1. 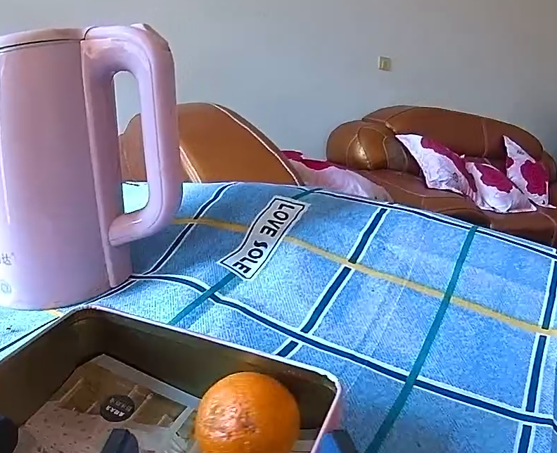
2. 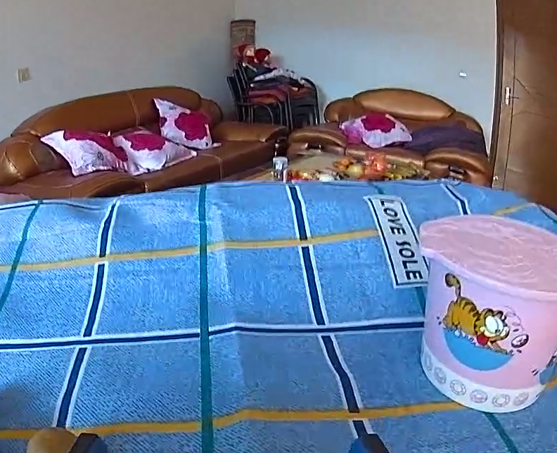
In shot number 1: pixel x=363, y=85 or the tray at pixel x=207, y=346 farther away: Pixel x=363, y=85.
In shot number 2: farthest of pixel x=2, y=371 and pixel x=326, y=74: Pixel x=326, y=74.
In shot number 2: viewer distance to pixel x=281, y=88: 12ft.
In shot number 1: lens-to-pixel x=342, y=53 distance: 8ft.
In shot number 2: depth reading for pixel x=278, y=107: 12ft.
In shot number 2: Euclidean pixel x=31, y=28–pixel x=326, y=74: 9ft.
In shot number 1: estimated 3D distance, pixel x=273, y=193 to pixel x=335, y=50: 7ft.
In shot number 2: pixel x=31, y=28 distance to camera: 7ft.
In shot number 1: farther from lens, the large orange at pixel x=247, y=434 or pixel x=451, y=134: Pixel x=451, y=134.
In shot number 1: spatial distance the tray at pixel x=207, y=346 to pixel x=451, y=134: 9ft.
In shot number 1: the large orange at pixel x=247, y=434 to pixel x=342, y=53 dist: 8ft.
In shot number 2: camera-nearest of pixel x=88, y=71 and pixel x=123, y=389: Pixel x=123, y=389.
